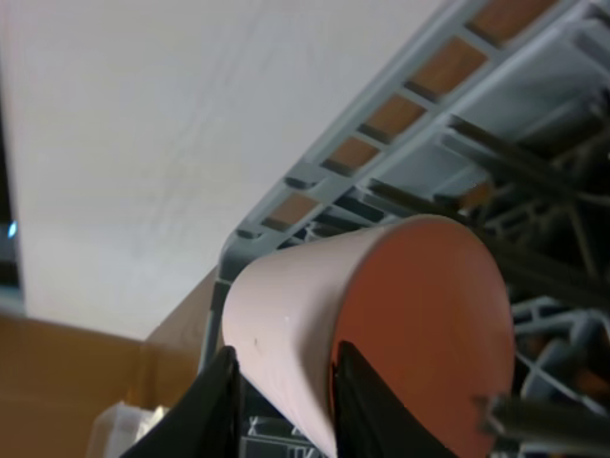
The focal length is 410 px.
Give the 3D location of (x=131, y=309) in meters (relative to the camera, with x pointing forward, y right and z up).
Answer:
(1.049, -0.454, -0.211)

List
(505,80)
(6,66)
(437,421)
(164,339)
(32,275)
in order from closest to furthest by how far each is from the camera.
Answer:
(437,421) → (505,80) → (6,66) → (32,275) → (164,339)

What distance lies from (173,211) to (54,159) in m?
0.180

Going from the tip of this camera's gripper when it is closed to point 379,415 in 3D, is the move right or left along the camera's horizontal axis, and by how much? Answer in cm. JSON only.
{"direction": "right", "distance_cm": 1.8}

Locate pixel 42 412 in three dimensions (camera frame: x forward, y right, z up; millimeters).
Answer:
(1091, -729, -510)

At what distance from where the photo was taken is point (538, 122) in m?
0.223

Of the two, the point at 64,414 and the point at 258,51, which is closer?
the point at 258,51

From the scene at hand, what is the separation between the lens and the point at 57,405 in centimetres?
111.7

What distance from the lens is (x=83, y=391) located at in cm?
116.4

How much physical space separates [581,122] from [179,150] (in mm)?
426

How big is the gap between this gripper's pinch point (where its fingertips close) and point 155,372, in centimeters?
102.4

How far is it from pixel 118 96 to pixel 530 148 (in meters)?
0.403

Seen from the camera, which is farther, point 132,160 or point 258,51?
point 132,160

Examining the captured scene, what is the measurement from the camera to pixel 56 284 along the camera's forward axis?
0.932m

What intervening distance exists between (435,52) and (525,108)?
0.192 feet

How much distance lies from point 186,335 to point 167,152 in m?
0.451

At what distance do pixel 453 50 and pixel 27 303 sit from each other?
1.246 m

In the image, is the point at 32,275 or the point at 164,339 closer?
the point at 32,275

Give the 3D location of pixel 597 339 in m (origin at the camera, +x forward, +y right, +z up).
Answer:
(0.179, 0.121, -0.046)

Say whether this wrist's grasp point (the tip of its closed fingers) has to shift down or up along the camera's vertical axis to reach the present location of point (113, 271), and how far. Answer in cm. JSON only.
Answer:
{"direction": "down", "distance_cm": 5.6}

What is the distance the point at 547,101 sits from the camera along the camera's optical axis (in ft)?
0.691

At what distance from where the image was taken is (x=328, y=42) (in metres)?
0.377

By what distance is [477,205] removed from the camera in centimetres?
25.0

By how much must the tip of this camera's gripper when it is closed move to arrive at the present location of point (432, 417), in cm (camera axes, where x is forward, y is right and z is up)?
(2.4, 4.2, -1.9)

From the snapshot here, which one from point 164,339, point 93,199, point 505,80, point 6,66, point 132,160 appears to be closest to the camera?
point 505,80

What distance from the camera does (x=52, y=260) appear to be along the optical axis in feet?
2.697

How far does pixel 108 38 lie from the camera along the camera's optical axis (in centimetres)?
38.3
